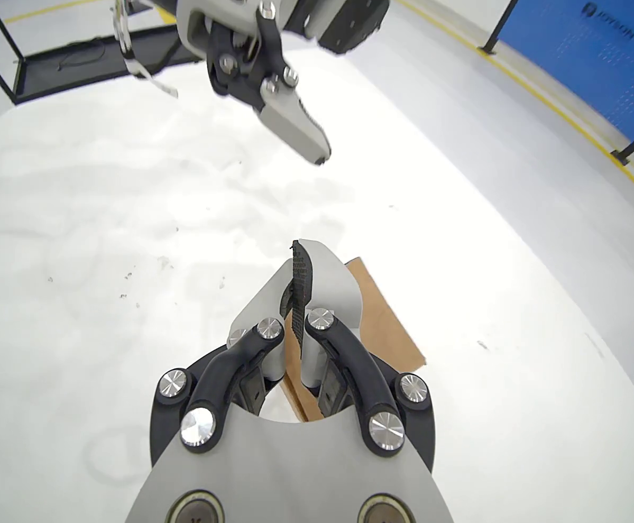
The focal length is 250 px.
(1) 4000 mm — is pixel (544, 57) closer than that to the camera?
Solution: yes
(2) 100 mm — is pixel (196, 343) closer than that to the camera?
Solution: no
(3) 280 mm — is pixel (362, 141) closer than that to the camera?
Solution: no
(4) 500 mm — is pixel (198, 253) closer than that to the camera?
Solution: yes
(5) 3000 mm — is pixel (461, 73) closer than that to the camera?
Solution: yes
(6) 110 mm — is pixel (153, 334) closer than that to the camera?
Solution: no
